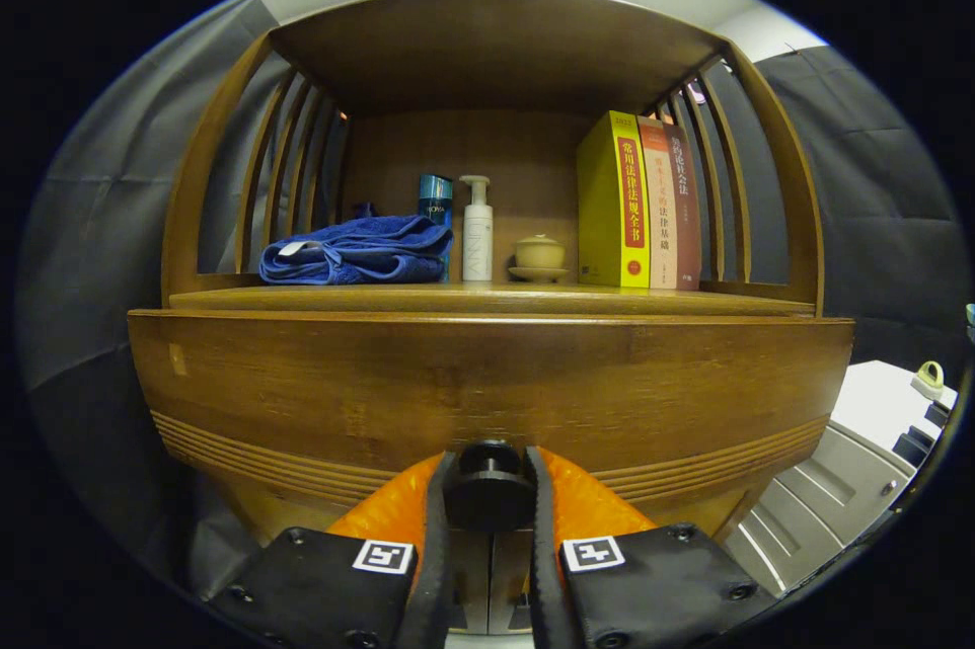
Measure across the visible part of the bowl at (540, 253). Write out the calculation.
Real size: about 8.3 cm
Opposite edges: (515, 251), (565, 251)
Size in the image = 565 - 515 = 50 px
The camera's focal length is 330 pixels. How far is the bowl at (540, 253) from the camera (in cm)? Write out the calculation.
Depth = focal length * real size / size in the image = 330 * 8.3 / 50 = 54.8 cm
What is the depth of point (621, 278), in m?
0.410
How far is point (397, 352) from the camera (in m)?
0.155
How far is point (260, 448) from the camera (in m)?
0.161
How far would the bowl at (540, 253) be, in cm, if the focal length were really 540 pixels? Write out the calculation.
Depth = focal length * real size / size in the image = 540 * 8.3 / 50 = 89.6 cm
